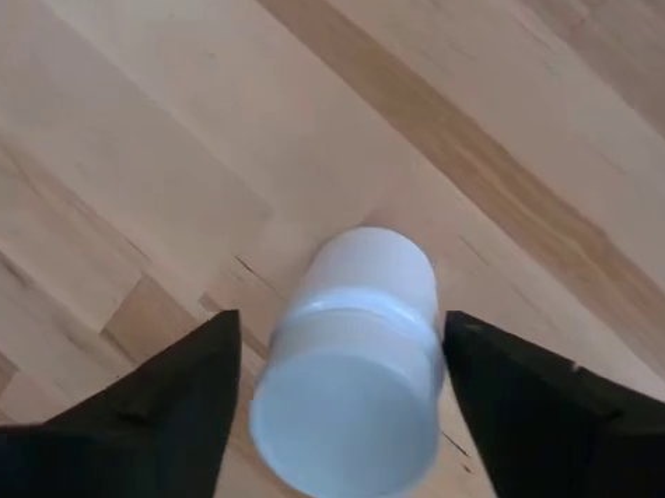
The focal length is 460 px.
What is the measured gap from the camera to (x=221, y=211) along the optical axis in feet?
0.487

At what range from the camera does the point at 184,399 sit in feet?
0.216

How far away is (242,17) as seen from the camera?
129 millimetres

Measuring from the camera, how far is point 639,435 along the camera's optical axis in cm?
5.6

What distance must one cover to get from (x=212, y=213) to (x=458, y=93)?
3.30 inches

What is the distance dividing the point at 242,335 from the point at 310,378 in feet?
0.291

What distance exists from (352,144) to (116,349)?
122 mm

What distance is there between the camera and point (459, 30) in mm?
121

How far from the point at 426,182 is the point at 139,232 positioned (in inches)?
3.89

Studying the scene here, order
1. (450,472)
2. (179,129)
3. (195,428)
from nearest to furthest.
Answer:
(195,428) → (179,129) → (450,472)

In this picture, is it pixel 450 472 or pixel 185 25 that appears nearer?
pixel 185 25

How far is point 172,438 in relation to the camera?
0.062 m

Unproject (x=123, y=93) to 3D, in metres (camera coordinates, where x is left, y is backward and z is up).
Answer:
(0.067, -0.141, 0.050)

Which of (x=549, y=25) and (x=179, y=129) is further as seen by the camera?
(x=179, y=129)

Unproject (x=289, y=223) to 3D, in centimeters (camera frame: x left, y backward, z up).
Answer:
(1.4, -14.6, 0.8)

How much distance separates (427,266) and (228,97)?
78mm

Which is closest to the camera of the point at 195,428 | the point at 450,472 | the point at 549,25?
the point at 195,428

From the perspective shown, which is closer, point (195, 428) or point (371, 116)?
point (195, 428)

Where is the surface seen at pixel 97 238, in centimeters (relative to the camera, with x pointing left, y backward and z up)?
(8.6, -16.0, 0.4)

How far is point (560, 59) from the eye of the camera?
11.9 cm

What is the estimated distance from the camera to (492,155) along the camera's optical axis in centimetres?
12.9

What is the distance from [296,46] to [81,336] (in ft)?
0.452

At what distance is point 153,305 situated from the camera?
16.5 centimetres
